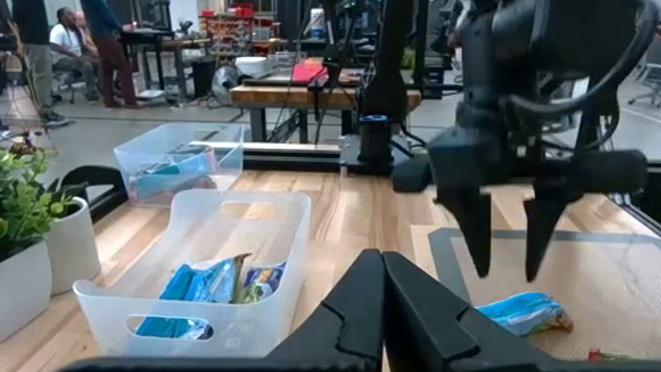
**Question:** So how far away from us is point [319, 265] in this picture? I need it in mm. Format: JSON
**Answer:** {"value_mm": 468}

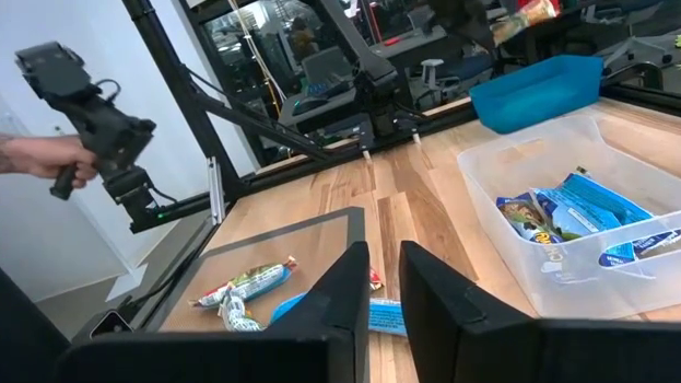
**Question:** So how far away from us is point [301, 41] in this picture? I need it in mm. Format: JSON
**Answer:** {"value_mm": 3527}

